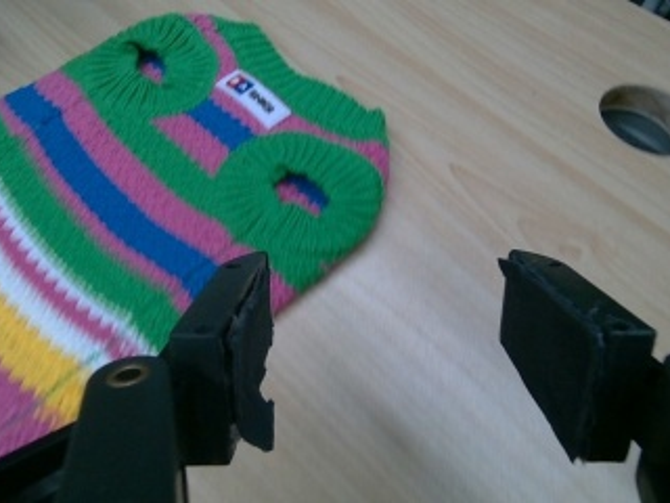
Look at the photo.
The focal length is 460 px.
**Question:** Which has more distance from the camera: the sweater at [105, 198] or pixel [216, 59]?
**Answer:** Pixel [216, 59].

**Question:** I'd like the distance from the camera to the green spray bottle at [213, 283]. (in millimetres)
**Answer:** Can't see any green spray bottle.

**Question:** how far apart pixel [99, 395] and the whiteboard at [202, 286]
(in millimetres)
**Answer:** Not in the image.

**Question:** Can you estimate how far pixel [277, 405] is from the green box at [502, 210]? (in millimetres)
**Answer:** No green box in this image.

